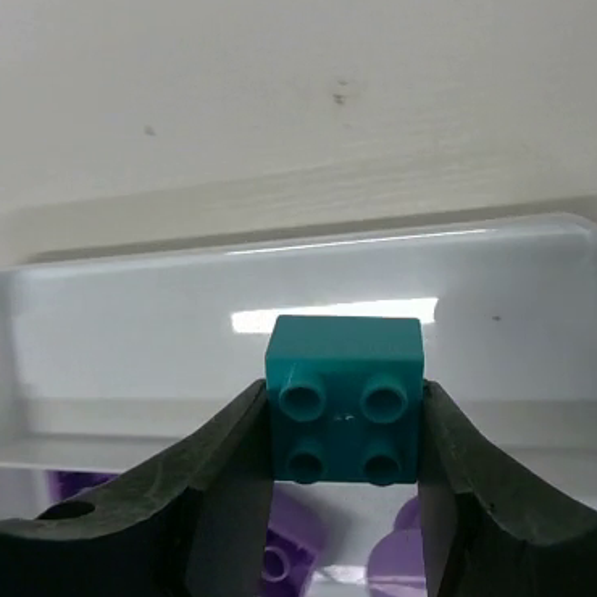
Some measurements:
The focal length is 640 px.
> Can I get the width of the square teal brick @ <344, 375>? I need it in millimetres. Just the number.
31
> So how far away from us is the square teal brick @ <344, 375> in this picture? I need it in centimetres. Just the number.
12.8
